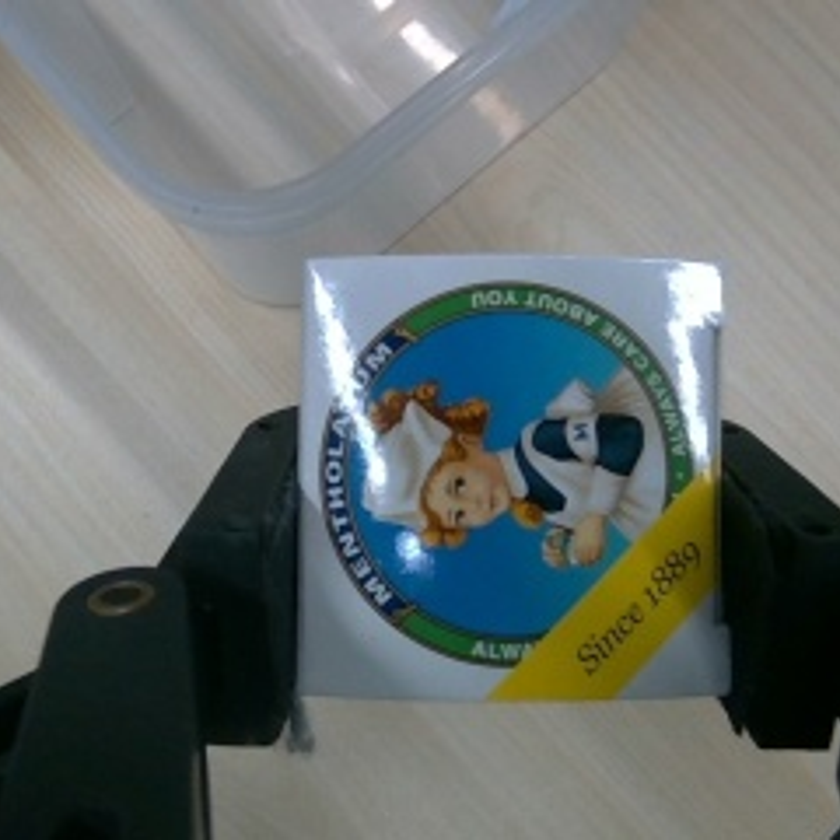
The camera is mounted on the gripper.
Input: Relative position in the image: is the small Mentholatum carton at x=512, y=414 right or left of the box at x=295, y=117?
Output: right
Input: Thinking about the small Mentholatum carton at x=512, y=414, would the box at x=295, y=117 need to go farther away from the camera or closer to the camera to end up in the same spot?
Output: closer
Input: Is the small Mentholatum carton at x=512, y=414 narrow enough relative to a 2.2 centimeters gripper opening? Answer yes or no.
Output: no
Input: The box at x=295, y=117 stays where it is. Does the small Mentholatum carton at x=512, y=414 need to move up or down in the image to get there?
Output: up
